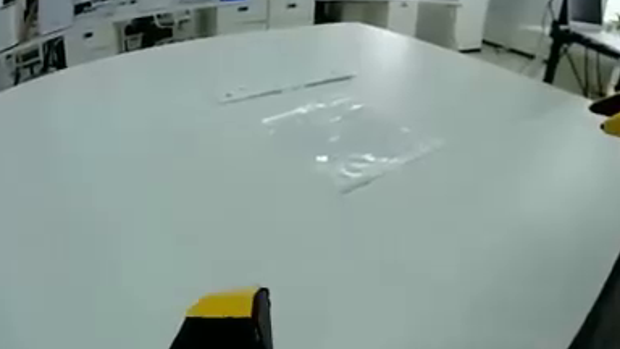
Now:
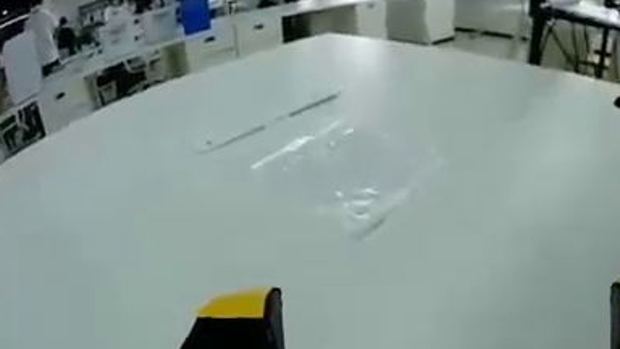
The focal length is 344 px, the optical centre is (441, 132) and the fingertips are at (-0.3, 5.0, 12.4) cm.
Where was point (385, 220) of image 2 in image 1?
[375, 180]
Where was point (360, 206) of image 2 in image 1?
[354, 167]
